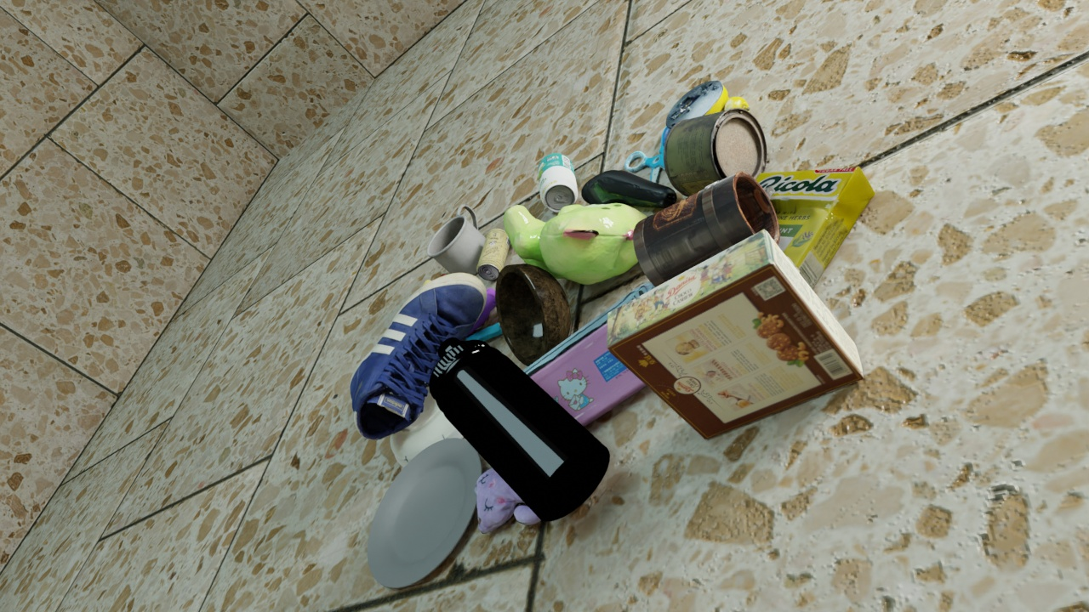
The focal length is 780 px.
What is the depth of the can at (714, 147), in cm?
86.5
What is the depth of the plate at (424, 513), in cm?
87.4
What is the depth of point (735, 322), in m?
0.592
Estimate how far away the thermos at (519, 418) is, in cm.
74.6
